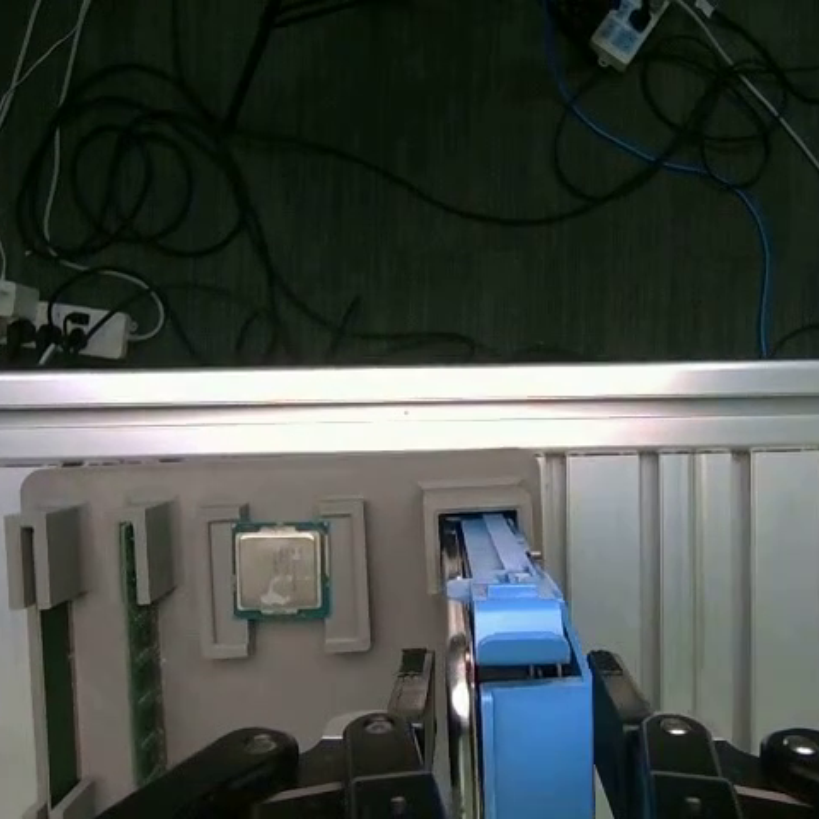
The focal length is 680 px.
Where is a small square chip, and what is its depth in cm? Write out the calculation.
Pixel: (280, 558)
Edges: (281, 524), (281, 618)
Apparent span = 618 - 524 = 94 px
Physical span ~ 3.7 cm
Distance from the camera = focal length * physical span / apparent span = 680 * 3.7 / 94 = 26.8 cm
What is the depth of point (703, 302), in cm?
110.0
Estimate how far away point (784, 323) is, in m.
1.107
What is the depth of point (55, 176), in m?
1.065
